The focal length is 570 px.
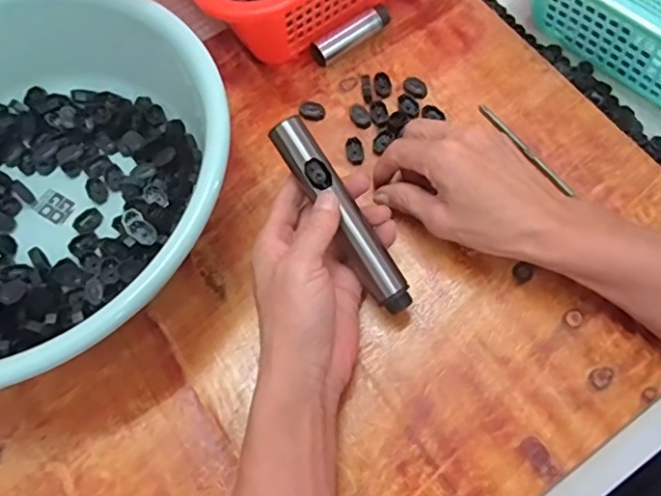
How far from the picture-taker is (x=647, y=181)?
43.8 cm

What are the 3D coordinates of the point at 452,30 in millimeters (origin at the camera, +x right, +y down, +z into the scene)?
(111, -198, 511)

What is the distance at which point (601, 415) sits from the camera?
1.242 feet

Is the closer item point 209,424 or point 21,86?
point 209,424

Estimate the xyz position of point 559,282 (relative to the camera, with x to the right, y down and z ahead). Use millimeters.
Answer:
(168, 25, 414)

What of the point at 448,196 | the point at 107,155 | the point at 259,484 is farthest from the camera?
the point at 107,155

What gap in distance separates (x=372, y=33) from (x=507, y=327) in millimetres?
279

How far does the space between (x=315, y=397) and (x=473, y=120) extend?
266 millimetres

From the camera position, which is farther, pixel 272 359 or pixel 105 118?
pixel 105 118

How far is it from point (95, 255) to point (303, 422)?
211 mm

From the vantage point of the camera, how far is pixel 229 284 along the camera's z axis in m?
0.436

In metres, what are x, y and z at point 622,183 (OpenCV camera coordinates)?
(0.231, -0.051, 0.439)

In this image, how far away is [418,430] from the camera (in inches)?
15.20

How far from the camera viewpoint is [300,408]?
0.344m

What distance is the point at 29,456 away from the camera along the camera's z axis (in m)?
0.398

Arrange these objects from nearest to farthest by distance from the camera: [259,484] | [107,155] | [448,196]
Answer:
[259,484], [448,196], [107,155]

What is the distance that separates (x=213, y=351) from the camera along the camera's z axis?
0.416 meters

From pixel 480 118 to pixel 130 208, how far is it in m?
0.288

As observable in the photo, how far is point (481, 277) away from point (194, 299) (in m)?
0.214

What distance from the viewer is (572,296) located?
40.9 centimetres

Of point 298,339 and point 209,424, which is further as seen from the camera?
point 209,424

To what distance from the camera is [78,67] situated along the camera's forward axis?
486 mm

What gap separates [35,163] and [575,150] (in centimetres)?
43.9
